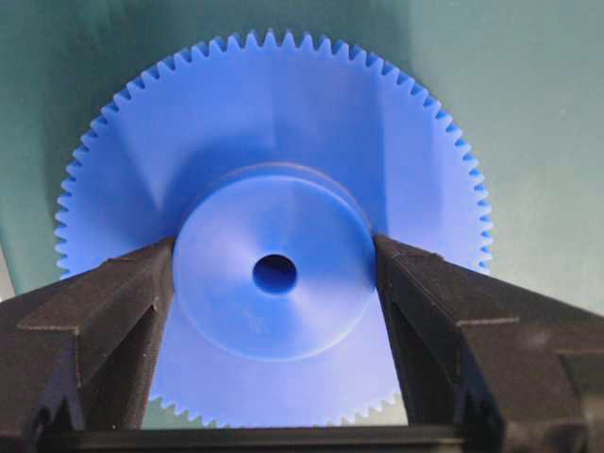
Query: i need the depth for the spot at (129, 97)
[inches] Answer in JSON.
Result: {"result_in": 6.4}
Query: Depth reading at the spot at (294, 407), in inches? Answer in JSON.
Result: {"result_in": 7.3}
Query: Range to the spot at (121, 67), in inches? Answer in JSON.
Result: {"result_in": 6.7}
